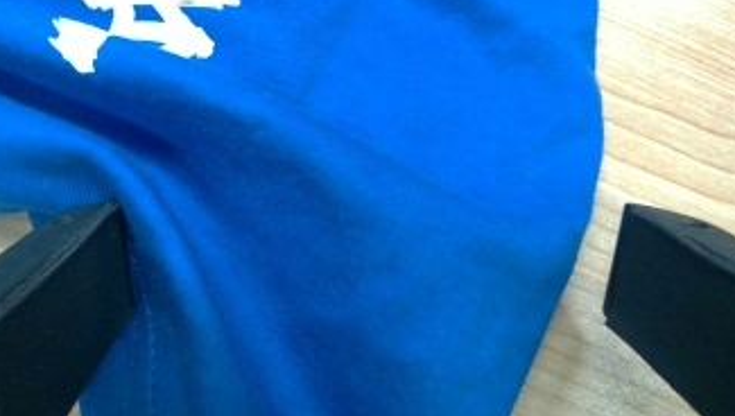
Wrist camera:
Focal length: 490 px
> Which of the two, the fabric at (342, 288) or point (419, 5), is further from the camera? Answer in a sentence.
Point (419, 5) is more distant.
